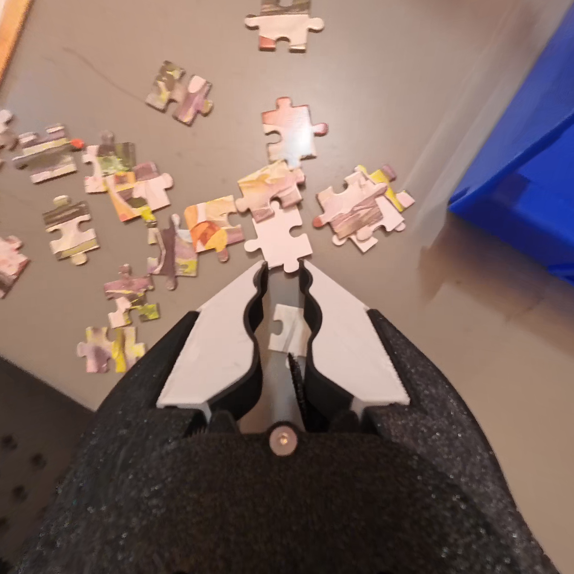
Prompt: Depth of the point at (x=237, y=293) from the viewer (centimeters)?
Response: 10.3 cm.

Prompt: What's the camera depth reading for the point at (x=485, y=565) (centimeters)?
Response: 3.7 cm.

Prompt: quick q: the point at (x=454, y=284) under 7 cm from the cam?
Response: No.

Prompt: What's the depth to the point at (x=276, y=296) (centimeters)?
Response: 16.1 cm.

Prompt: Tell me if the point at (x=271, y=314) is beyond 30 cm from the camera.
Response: No.

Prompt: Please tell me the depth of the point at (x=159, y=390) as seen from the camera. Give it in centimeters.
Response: 6.6 cm.

